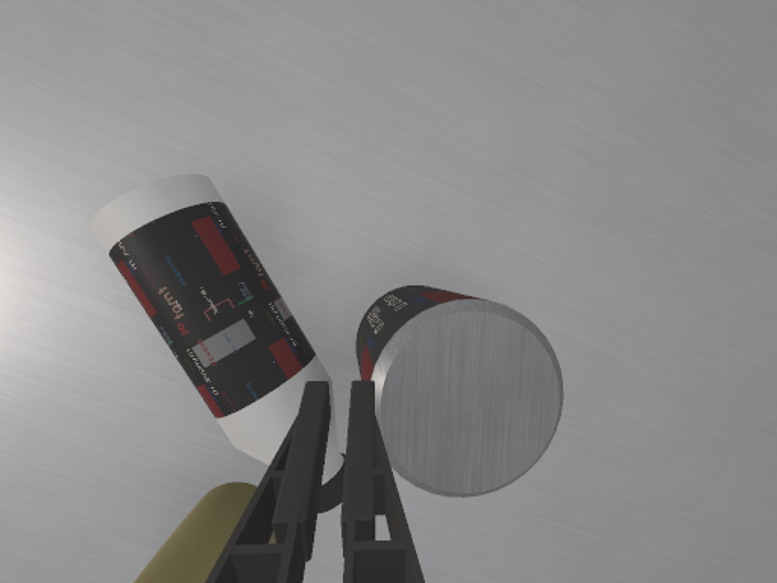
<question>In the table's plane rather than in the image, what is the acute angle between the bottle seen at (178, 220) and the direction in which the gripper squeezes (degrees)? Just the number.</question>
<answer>61</answer>
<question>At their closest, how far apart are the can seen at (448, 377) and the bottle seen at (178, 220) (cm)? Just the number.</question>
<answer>1.6</answer>
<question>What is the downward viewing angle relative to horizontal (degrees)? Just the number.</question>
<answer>82</answer>
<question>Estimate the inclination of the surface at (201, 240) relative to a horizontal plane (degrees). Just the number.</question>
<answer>33</answer>
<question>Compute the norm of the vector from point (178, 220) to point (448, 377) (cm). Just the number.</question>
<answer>13.5</answer>
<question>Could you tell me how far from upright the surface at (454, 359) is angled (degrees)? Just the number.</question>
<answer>90</answer>
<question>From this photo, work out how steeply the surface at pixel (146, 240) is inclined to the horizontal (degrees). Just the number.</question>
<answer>5</answer>
